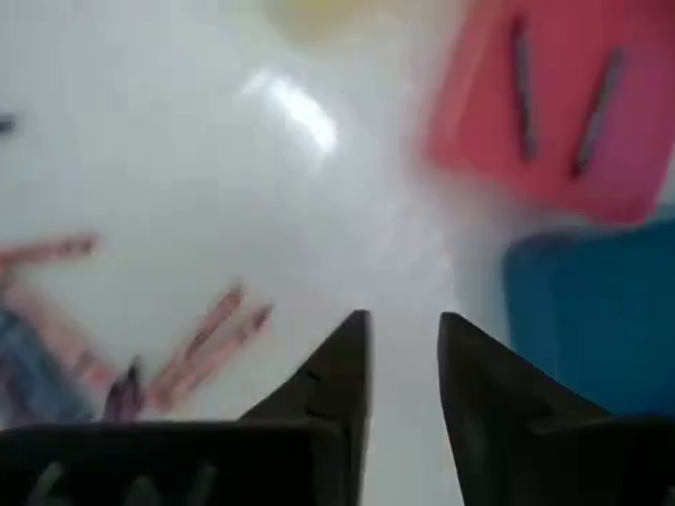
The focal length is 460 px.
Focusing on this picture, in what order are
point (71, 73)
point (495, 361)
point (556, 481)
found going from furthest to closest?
point (71, 73), point (495, 361), point (556, 481)

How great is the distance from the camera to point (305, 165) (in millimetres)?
285

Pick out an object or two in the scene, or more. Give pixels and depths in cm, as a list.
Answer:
- red tray (577, 99): 29.7 cm

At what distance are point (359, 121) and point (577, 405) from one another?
24.9 centimetres

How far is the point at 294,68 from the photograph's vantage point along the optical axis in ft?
0.920

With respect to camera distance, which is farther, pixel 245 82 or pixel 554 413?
pixel 245 82

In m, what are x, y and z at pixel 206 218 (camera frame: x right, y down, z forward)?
(-0.080, -0.021, 0.280)

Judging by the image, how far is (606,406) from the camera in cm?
31.9

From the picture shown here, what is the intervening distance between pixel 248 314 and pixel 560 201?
21.8 centimetres

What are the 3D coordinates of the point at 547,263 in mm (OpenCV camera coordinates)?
(135, 7, 287)

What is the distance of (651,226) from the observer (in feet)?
1.027

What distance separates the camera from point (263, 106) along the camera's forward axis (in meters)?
0.280

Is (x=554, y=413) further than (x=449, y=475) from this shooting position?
No

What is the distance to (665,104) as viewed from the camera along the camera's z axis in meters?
0.296

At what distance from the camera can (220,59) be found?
0.275 meters

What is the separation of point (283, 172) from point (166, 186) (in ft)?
0.230

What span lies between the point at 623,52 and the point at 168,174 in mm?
307

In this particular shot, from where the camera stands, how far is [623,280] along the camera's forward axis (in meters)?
0.314
